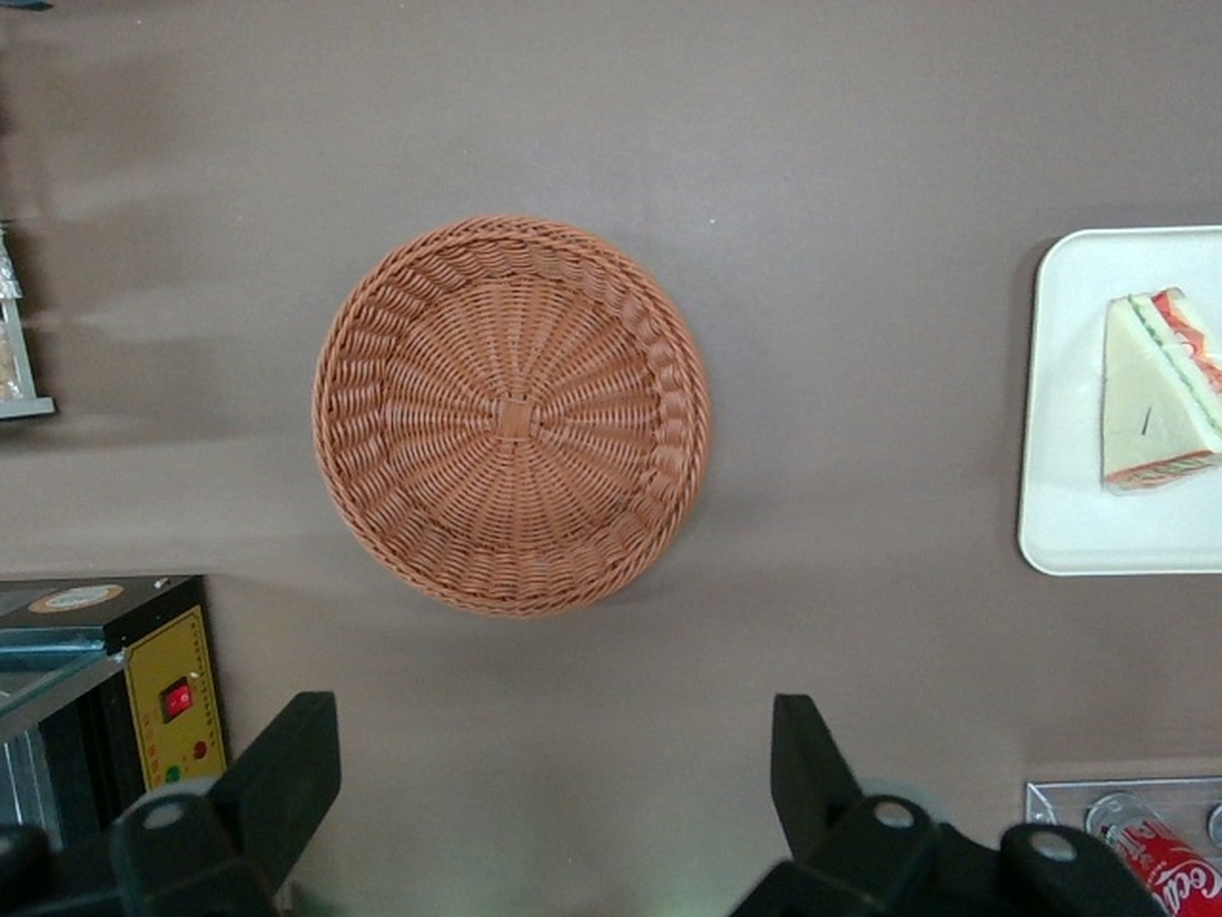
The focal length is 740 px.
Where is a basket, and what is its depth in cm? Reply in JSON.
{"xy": [512, 413], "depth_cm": 57.8}
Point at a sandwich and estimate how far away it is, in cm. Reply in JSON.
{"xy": [1156, 390], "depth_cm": 50.3}
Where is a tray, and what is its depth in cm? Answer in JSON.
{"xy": [1070, 459], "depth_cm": 57.4}
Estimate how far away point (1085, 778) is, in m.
0.625
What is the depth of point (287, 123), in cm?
55.9
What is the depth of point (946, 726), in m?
0.623
